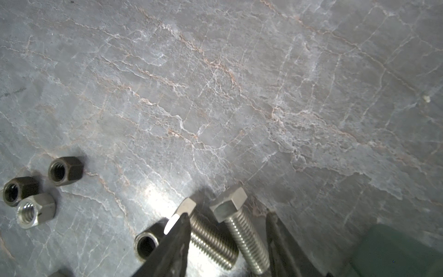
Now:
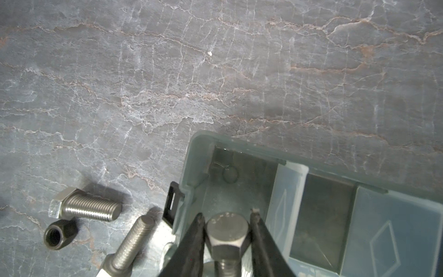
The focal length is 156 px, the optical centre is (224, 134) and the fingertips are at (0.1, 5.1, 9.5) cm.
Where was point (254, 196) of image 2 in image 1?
out of view
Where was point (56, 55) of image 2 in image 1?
[203, 22]
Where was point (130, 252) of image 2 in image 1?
out of view
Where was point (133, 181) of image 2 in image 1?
[256, 221]
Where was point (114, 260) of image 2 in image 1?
out of view
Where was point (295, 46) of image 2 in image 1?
out of view
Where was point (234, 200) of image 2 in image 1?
out of view
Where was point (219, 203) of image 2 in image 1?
out of view
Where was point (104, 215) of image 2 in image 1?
[224, 260]
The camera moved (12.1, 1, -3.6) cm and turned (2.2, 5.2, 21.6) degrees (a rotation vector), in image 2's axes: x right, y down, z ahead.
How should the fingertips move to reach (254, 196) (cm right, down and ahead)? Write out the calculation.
Same point in image 1: out of view, so can't triangulate
Depth ≈ 13.3 cm
Right of the camera ≈ 2.5 cm
Down from the camera ≈ 4.9 cm
Offset = (right, down, depth) − fingertips = (2.5, 4.9, 13.3) − (0.1, 5.1, 9.5) = (2.4, -0.2, 3.8) cm
Is that point where the fingertips would close? no
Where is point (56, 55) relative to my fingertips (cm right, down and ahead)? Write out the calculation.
Same point in image 1: (203, 22)
Lens distortion: small
Corrected for the turn = (203, 22) rotated by (-2.2, -5.2, -21.6) degrees = (150, 46)
Shift in x = 150 − 56 = 94 px
Pixels from centre = 150 − 224 = -74 px
Depth = (focal length × move right − pixels from centre × move ahead) ÷ shift = (156 × 12.1 − (-74) × (-3.6)) ÷ 94 = (1887.6 − 266.4) ÷ 94 = 1621.2 ÷ 94 = 17.2 cm
Right of the camera ≈ -18.6 cm
Down from the camera ≈ -8.1 cm
Offset = (right, down, depth) − fingertips = (-18.6, -8.1, 17.2) − (0.1, 5.1, 9.5) = (-18.7, -13.2, 7.7) cm
Is that point where the fingertips would close? no
